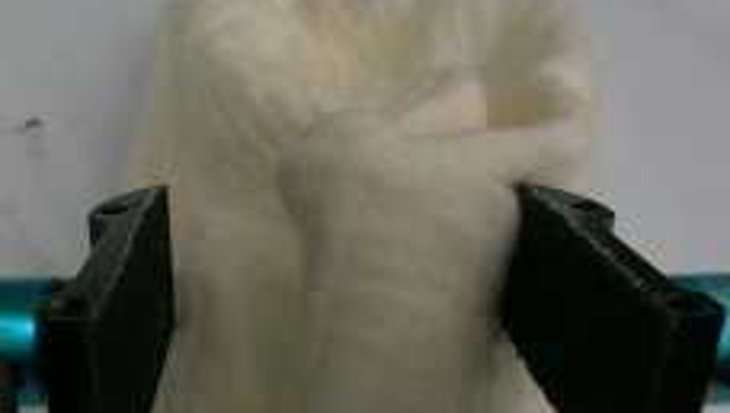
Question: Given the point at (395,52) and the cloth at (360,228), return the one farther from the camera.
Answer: Looking at the point at (395,52) and the cloth at (360,228), the one further back is the point at (395,52).

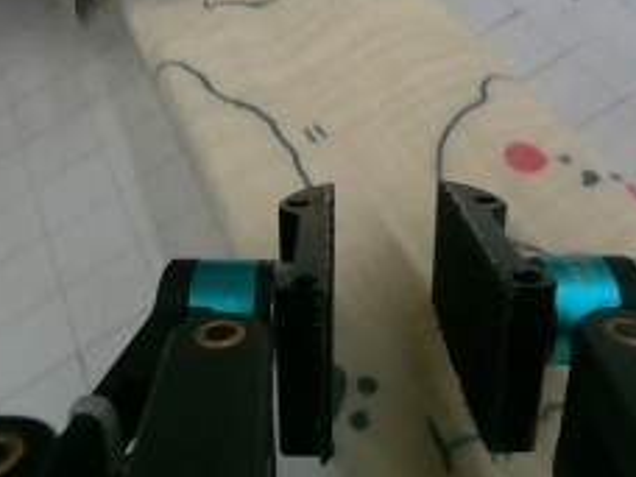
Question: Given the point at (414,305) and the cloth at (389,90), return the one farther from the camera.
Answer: Looking at the point at (414,305) and the cloth at (389,90), the one further back is the cloth at (389,90).

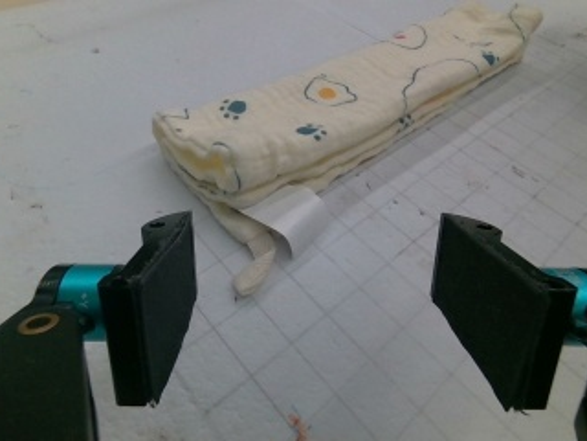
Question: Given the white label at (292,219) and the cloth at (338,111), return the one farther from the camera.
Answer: Looking at the white label at (292,219) and the cloth at (338,111), the one further back is the cloth.

